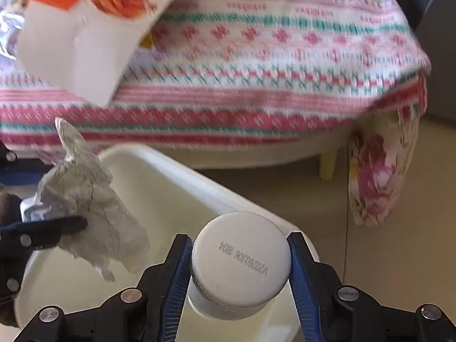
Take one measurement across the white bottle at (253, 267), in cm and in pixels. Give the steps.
Real size: about 3.8 cm
Edges: (191, 260), (289, 272)
Size in the image = sqrt((289 - 191)^2 + (272 - 260)^2) = 99 px
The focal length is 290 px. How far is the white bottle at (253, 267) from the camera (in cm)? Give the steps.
Distance from the camera = focal length * real size / size in the image = 290 * 3.8 / 99 = 11.1 cm
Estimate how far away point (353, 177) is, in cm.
38.3
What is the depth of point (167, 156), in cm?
26.2
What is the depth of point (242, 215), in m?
0.11
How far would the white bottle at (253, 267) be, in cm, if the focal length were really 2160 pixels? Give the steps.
Distance from the camera = focal length * real size / size in the image = 2160 * 3.8 / 99 = 82.9 cm
